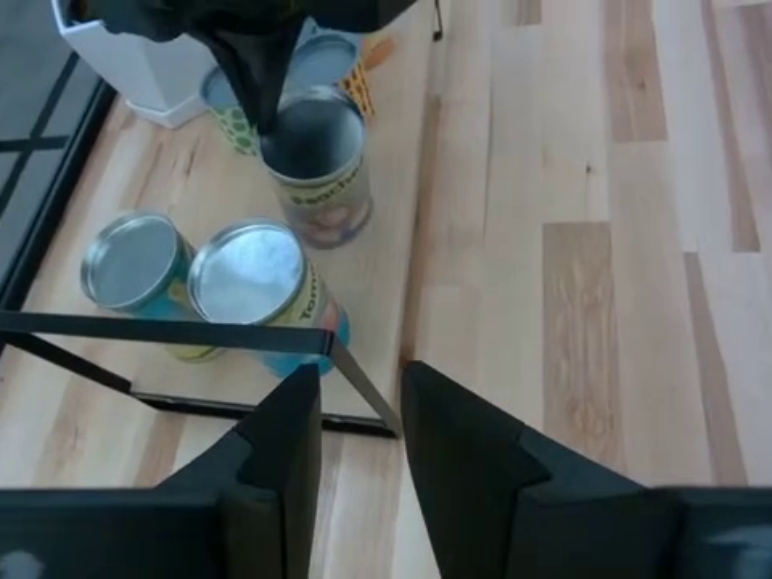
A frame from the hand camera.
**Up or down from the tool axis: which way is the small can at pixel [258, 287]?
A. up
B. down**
B. down

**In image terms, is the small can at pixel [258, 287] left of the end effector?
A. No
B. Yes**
B. Yes

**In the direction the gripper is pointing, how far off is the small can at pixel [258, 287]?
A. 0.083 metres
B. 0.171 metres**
B. 0.171 metres

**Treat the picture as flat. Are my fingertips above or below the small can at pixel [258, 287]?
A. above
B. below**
B. below

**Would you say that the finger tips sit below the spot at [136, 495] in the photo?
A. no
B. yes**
A. no

